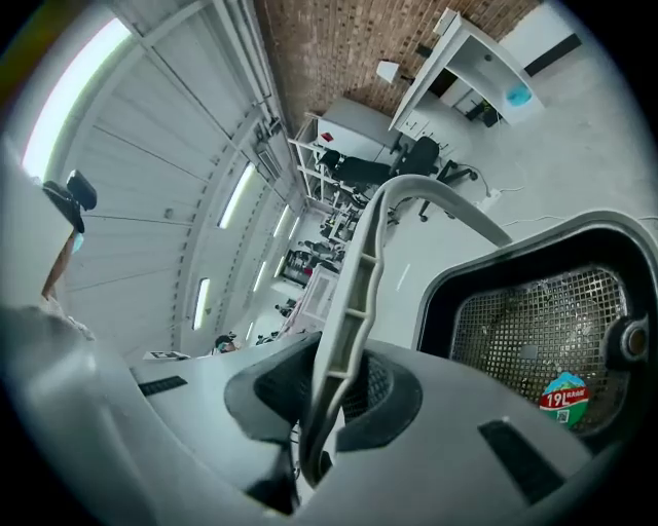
As far as I can tell, the spot at (304, 302) is 173 cm from the camera.
Comparing the spot at (253, 216) and the spot at (395, 243), the smaller distance from the camera belongs to the spot at (395, 243).
From the lens, the spot at (239, 330) is about 460 cm away.
Of the spot at (306, 178) and the spot at (187, 315), the one nearer the lens is the spot at (187, 315).
The spot at (266, 208) is at a depth of 419 cm.
